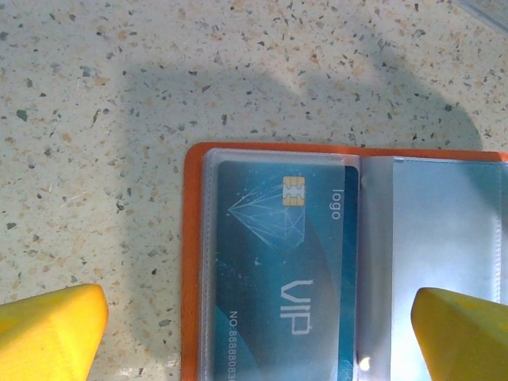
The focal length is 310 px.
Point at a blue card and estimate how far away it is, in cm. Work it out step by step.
Position in the image: (286, 224)
Edge pixels: (215, 270), (355, 274)
Size in pixels = √((355 - 215)² + (274 - 270)²) = 140 px
Real size ≈ 5.4 cm
Depth = focal length × real size / size in pixels = 310 × 5.4 / 140 = 12.0 cm
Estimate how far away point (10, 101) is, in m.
0.110
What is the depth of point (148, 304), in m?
0.117
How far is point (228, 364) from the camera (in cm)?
11.2
